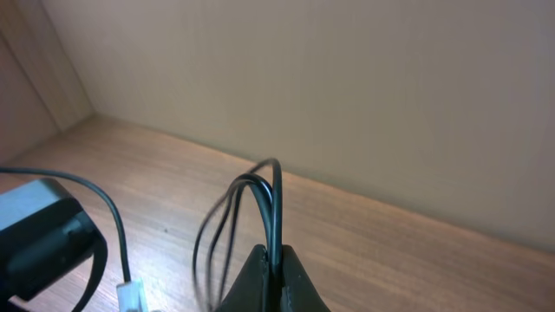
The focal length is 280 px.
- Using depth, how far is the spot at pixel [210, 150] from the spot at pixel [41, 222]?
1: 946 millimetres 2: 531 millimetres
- 2
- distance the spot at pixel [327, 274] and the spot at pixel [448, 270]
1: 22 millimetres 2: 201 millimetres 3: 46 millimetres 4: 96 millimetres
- 2
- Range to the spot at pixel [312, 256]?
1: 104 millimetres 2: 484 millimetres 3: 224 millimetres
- 2
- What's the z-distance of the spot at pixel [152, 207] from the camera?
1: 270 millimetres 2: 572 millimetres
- 2
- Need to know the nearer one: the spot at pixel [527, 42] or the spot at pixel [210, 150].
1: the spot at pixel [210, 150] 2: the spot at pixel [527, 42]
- 2
